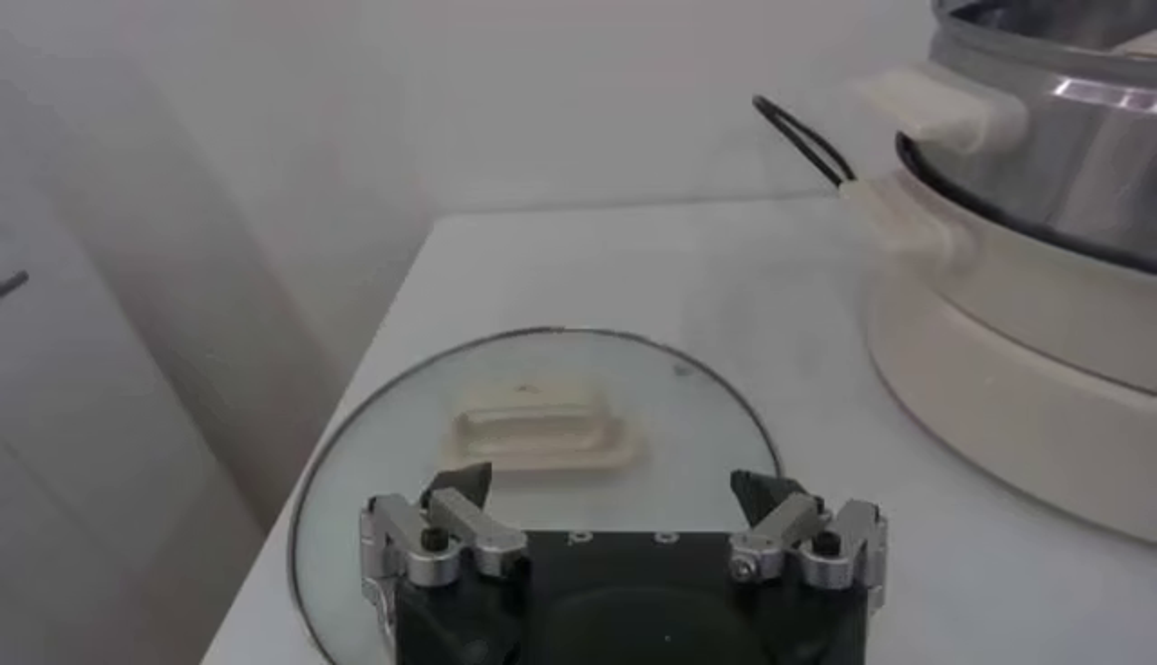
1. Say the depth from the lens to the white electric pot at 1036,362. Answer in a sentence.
Measured from the camera, the white electric pot at 1036,362 is 29.0 cm away.
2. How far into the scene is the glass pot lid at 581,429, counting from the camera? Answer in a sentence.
The glass pot lid at 581,429 has a depth from the camera of 33.1 cm.
